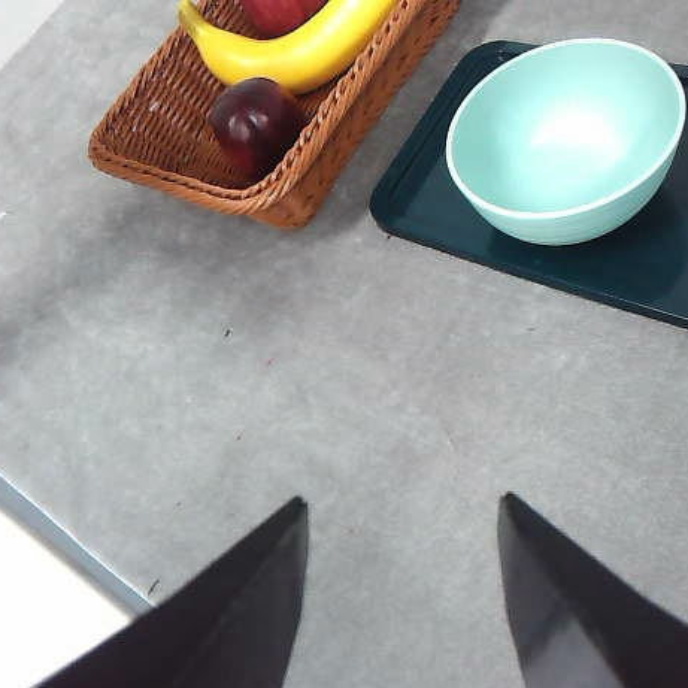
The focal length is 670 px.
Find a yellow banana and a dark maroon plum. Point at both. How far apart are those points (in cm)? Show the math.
Yellow banana: pixel (302, 49), depth ≈ 46.9 cm
Dark maroon plum: pixel (255, 123), depth ≈ 43.8 cm
Offset in the image plane ≈ 6.6 cm
Depth offset = 46.9 − 43.8 = 3.1 cm
Distance = √(offset in the image plane² + depth offset²) = √(6.6² + 3.1²) = 7.3 cm
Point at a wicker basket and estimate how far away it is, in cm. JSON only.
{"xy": [161, 118], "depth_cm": 51.4}
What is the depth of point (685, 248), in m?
0.35
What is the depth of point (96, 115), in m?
0.61
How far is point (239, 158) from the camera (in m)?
0.45
